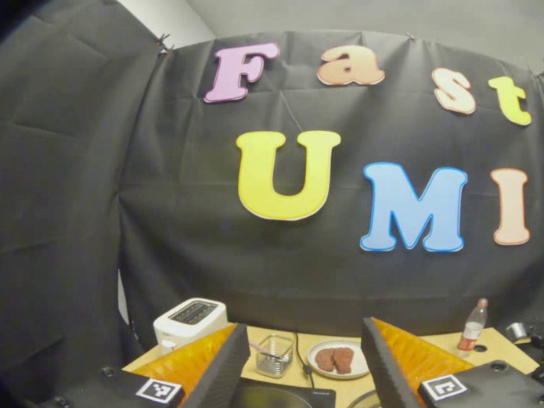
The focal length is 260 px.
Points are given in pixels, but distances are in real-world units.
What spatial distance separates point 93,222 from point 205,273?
1.577 feet

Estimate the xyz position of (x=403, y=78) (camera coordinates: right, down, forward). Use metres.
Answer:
(0.485, -0.562, 0.752)

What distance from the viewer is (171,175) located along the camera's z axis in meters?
0.91

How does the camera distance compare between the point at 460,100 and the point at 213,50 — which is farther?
the point at 213,50

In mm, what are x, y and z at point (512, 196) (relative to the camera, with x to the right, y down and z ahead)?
(873, -48, 597)

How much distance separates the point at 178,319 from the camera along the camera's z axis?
1.834ft

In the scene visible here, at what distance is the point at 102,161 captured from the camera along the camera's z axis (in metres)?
0.79

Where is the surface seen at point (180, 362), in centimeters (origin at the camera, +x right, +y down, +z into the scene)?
(-4.7, 8.5, 9.2)

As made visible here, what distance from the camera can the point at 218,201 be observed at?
0.86 metres

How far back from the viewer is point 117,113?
836 millimetres

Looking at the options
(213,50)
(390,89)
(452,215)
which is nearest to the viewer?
(452,215)

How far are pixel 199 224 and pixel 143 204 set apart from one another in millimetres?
270

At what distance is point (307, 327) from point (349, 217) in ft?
1.55

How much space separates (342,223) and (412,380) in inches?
28.74

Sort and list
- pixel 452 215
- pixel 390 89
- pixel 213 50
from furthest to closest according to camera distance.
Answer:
pixel 213 50, pixel 390 89, pixel 452 215

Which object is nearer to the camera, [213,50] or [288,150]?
[288,150]

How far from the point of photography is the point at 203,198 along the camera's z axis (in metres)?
0.88

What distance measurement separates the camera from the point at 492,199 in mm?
629

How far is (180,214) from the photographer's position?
890 mm

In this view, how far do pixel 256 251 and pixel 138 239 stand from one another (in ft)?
1.63

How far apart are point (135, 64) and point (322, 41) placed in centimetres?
85.5

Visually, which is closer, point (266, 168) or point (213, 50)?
point (266, 168)

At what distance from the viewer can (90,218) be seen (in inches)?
28.69
